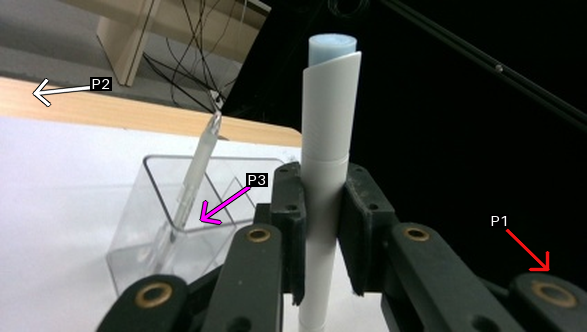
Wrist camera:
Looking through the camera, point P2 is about 34.5 cm away.
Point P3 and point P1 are 117.8 cm apart.
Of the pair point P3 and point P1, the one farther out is point P1.
